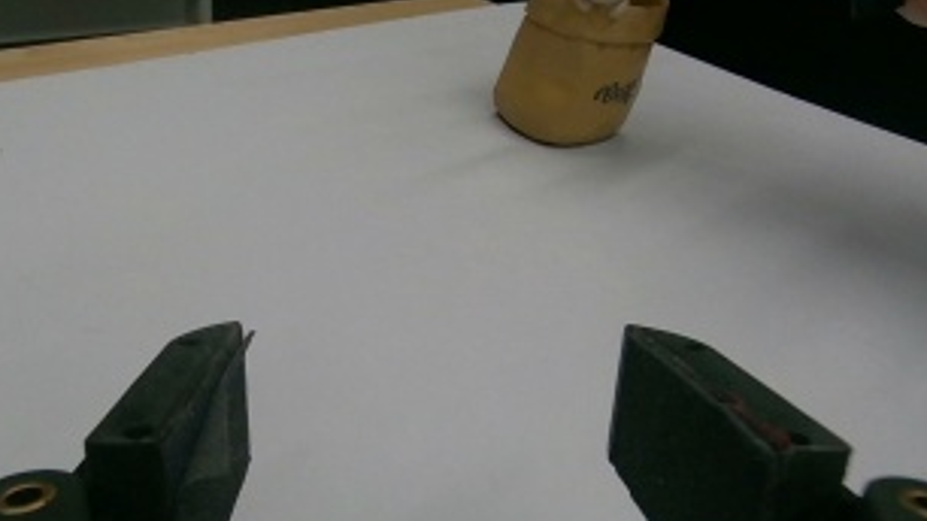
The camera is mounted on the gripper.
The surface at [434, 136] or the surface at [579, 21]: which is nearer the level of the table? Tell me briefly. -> It's the surface at [434, 136].
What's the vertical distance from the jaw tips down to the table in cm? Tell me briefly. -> The drop is 8.3 centimetres.
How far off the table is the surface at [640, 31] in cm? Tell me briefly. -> Its height is 6.8 centimetres.
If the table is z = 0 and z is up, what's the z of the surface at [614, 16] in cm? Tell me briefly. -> Its height is 7.6 centimetres.
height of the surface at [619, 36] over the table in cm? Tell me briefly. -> It's 6.6 centimetres up.
